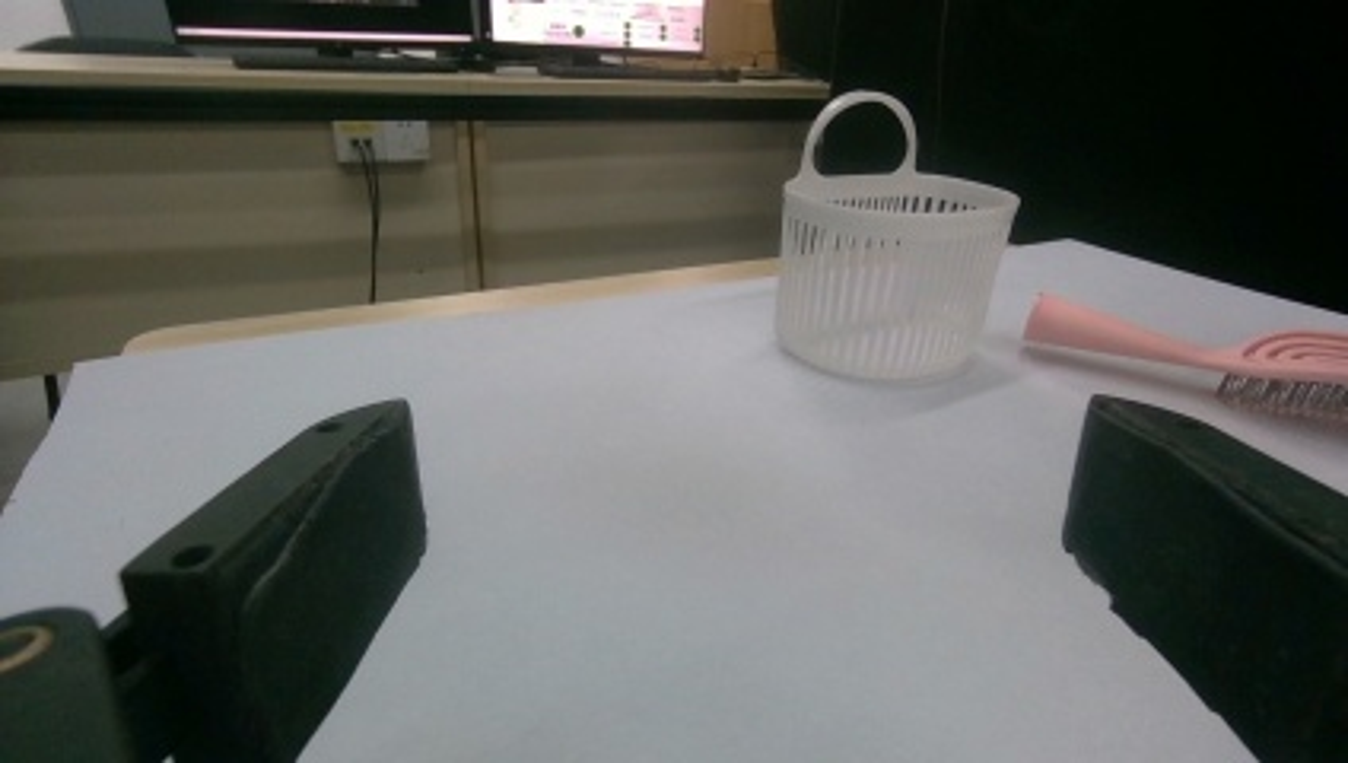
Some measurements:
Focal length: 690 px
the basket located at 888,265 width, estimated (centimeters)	12
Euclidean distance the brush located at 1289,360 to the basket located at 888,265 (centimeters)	22
